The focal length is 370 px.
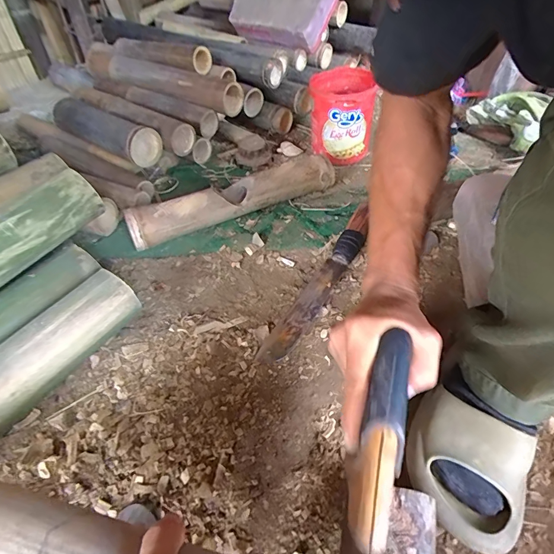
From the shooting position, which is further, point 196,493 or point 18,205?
point 18,205

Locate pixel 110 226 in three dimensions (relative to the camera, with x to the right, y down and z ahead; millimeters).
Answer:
(-298, -91, 665)

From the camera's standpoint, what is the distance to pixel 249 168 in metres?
0.832

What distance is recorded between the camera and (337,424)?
0.430m

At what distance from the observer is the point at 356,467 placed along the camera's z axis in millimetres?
259

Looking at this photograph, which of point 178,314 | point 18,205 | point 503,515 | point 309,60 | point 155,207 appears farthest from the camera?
point 309,60

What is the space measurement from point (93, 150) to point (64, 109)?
3.72 inches

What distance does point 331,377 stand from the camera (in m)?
0.471

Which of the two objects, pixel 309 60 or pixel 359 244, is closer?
pixel 359 244

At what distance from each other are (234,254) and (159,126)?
13.28 inches

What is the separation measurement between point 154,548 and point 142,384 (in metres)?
0.263

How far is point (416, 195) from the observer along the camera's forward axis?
0.361m

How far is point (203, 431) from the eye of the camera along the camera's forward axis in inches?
17.03

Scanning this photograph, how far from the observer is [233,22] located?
1.112 meters

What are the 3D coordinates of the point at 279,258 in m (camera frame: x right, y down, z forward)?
(0.004, -0.032, 0.630)

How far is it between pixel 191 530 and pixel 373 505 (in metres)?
0.223

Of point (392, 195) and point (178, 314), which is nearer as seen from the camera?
point (392, 195)

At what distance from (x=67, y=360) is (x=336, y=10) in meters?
1.140

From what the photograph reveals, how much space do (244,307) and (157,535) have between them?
1.122 ft

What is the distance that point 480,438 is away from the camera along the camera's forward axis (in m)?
0.362

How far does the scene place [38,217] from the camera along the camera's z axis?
465 millimetres

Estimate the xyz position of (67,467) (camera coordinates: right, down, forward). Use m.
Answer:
(-0.226, 0.205, 0.402)

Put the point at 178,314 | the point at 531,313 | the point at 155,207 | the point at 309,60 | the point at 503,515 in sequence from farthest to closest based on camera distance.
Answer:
the point at 309,60 > the point at 155,207 > the point at 178,314 > the point at 503,515 > the point at 531,313
